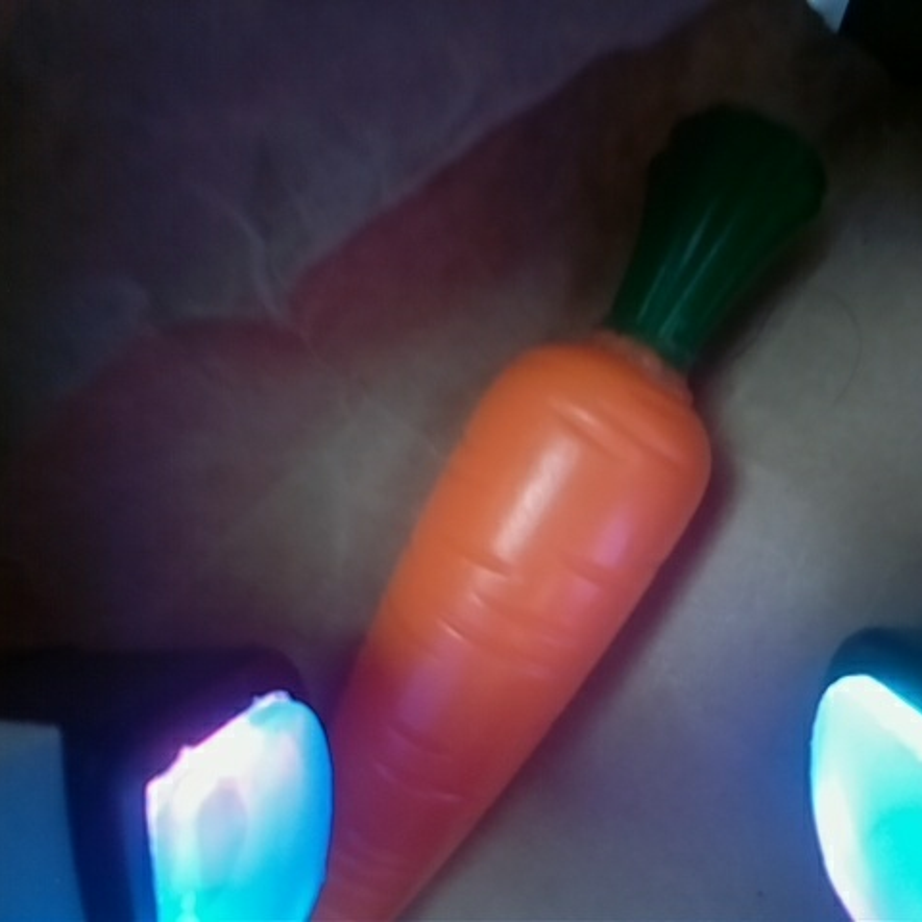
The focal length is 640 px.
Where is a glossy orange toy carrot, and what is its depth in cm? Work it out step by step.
Position in the image: (569, 488)
Opposite edges: (449, 464), (649, 579)
Apparent size = sqrt((649 - 449)^2 + (579 - 464)^2) = 231 px
Actual size ≈ 2.7 cm
Distance = focal length * actual size / apparent size = 640 * 2.7 / 231 = 7.5 cm
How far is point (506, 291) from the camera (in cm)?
8.7
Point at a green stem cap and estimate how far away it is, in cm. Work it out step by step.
Position in the image: (736, 181)
Opposite edges: (633, 337), (776, 123)
Apparent size = sqrt((776 - 633)^2 + (337 - 123)^2) = 257 px
Actual size ≈ 3.0 cm
Distance = focal length * actual size / apparent size = 640 * 3.0 / 257 = 7.5 cm
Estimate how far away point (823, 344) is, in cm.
8.7
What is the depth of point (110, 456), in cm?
6.5
